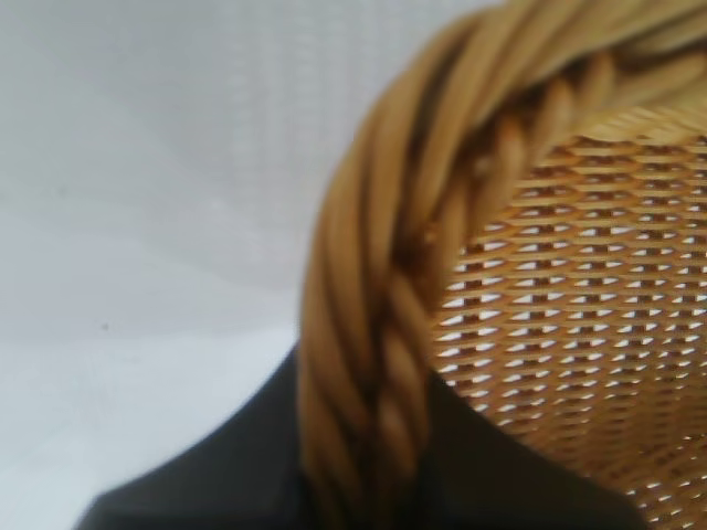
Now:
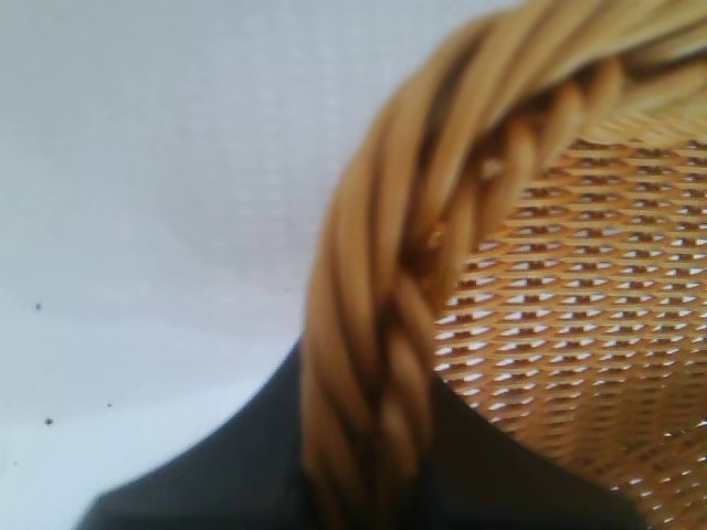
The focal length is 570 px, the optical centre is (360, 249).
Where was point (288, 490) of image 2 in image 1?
on the gripper
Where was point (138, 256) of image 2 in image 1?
[103, 21]
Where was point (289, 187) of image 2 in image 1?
out of view
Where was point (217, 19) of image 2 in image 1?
out of view
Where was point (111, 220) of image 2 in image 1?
out of view
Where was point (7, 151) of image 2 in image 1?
out of view
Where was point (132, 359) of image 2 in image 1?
[91, 138]
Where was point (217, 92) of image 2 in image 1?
out of view
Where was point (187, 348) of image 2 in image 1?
[153, 138]
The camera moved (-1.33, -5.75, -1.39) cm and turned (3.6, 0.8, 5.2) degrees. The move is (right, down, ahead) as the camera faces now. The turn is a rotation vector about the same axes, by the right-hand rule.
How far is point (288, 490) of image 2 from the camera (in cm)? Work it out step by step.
Same point in image 1: it moves with the camera, so can't triangulate
Depth ≈ 6.1 cm
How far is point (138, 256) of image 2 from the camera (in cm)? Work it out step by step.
Same point in image 1: (103, 21)
Lens distortion: small
Corrected for the turn = (103, 21) rotated by (-3.6, -0.8, -5.2) degrees = (81, 84)
Parallax in y = 84 − 256 = -172 px
Pixels from centre = 84 − 249 = -165 px
Depth = (focal length × move down − pixels from centre × move ahead) / parallax = (570 × (-5.75) − (-165) × (-1.39)) / (-172) = (-3277.5 − 229.35) / (-172) = -3506.85 / (-172) = 20.4 cm
